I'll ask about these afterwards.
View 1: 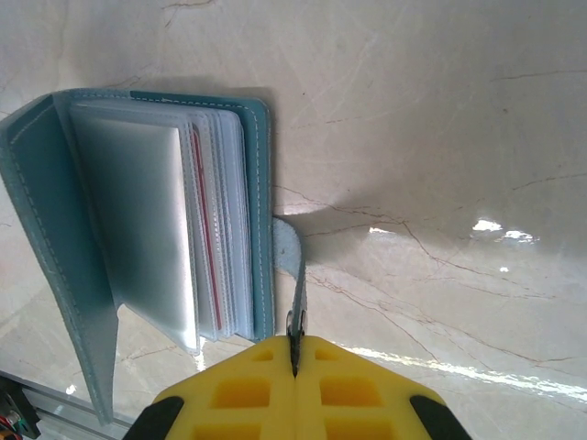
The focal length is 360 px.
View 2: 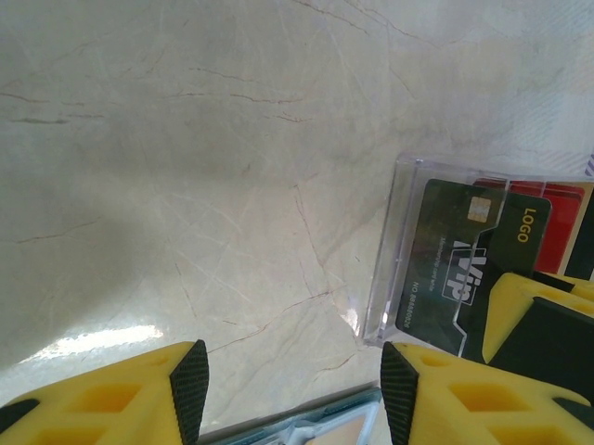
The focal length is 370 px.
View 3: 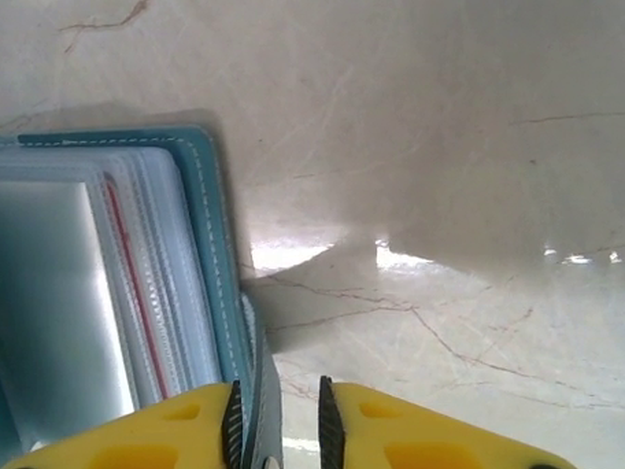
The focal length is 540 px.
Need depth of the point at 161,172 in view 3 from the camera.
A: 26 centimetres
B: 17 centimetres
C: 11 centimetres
C
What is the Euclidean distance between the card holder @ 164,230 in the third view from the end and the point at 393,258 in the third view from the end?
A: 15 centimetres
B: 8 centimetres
B
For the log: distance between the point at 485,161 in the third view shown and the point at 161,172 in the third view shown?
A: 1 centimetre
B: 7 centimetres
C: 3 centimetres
B
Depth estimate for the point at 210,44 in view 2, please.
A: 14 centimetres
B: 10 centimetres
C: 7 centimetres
B
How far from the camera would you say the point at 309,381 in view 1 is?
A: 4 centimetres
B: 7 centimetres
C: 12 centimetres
B
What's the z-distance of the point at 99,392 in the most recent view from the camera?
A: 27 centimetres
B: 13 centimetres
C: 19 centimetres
B
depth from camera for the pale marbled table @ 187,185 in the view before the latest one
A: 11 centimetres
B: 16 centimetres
A
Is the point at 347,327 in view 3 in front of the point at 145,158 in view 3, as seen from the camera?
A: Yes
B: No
B
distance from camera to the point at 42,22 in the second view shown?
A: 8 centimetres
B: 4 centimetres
A
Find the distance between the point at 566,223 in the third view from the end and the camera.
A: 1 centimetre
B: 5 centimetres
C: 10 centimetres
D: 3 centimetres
C
